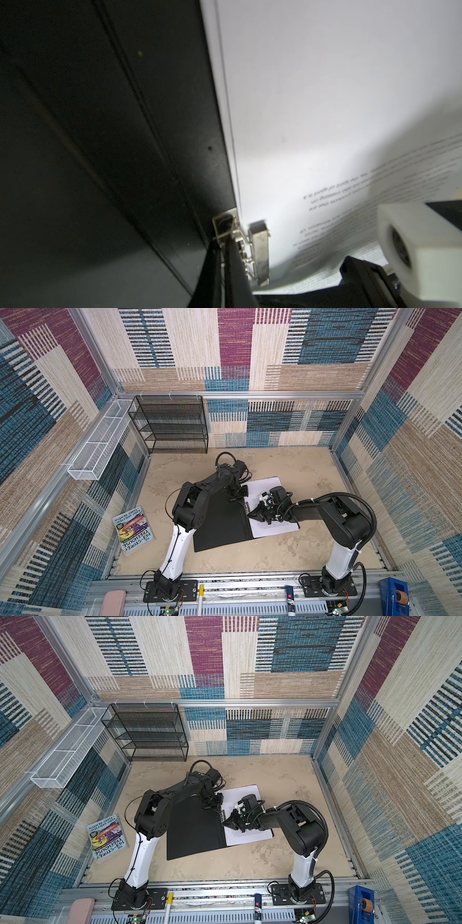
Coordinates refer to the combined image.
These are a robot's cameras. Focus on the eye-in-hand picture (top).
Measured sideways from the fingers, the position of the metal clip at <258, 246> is 1.8 cm right.
